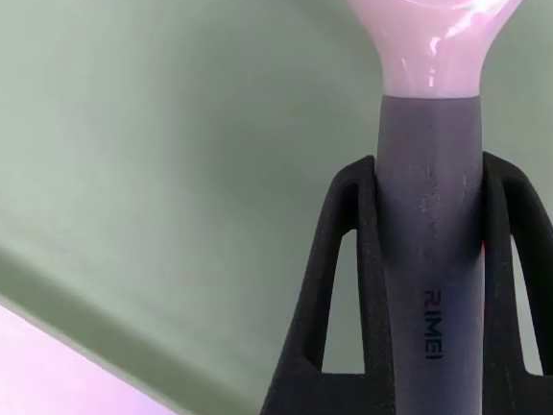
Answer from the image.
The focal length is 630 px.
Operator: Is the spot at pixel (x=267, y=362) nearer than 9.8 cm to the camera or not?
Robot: Nope
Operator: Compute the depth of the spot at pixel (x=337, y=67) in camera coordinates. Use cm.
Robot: Looks like 16.7 cm.
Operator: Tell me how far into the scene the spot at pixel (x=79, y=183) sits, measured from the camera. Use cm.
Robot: Somewhere near 18.5 cm.
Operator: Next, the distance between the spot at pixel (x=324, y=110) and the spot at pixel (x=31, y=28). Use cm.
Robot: The distance is about 8.3 cm.
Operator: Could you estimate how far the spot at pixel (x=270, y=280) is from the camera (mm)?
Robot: Around 180 mm.
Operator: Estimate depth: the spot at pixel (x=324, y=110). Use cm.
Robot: It's roughly 17.0 cm from the lens.
